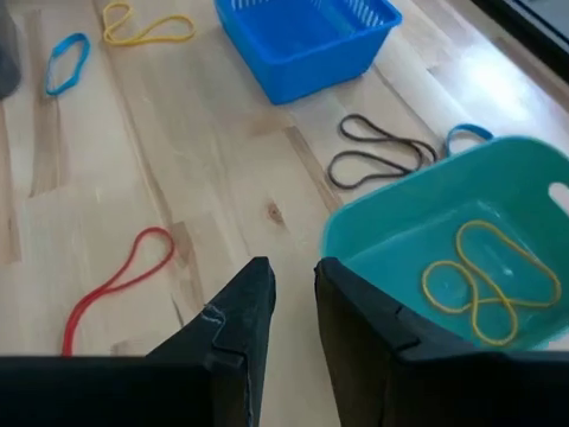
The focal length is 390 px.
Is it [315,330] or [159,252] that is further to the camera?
[159,252]

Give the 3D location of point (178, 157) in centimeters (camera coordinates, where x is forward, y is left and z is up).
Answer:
(29.1, 8.2, 4.3)

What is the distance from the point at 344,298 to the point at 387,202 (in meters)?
0.149

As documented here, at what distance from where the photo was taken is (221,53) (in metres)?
0.349

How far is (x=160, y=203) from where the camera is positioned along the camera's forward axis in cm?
27.1

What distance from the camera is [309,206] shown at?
0.273 metres

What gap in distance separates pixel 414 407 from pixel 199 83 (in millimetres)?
322

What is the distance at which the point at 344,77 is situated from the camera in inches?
12.74

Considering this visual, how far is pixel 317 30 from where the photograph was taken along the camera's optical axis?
361 millimetres

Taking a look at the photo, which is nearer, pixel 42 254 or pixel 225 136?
pixel 42 254

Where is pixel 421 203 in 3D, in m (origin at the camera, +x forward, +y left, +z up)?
(0.242, -0.084, 0.006)

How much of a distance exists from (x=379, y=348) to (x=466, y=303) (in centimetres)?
19.8

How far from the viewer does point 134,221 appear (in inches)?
10.39

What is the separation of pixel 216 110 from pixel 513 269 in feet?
0.796

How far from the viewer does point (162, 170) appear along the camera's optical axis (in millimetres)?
286

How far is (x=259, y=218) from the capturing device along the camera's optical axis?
26.7 cm

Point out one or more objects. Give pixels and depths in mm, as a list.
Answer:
- teal basket (442, 250): 255 mm
